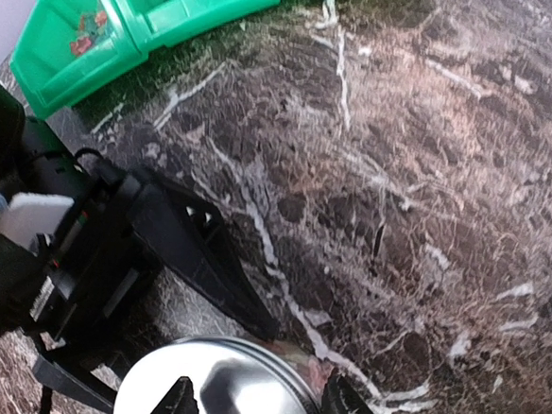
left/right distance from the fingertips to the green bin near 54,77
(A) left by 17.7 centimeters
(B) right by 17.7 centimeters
A
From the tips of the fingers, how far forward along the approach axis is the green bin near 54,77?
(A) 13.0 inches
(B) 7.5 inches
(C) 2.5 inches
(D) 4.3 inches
B
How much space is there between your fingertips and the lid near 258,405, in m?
0.005 meters
